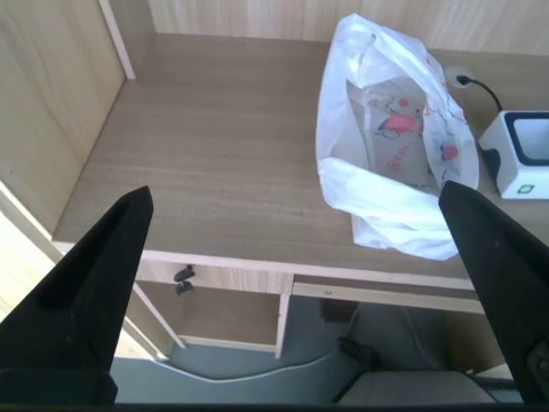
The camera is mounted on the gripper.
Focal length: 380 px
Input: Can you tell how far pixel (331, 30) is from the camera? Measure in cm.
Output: about 72.1 centimetres
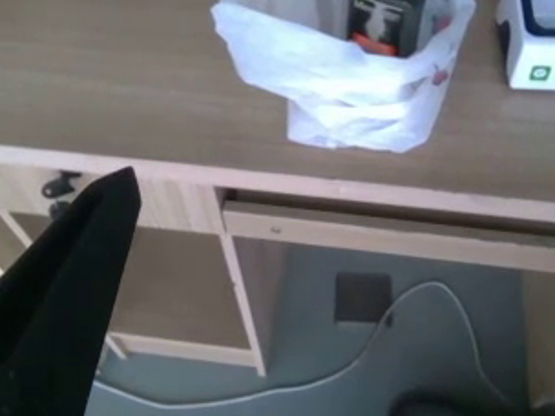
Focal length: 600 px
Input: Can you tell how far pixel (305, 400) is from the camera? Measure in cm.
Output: about 113.8 centimetres
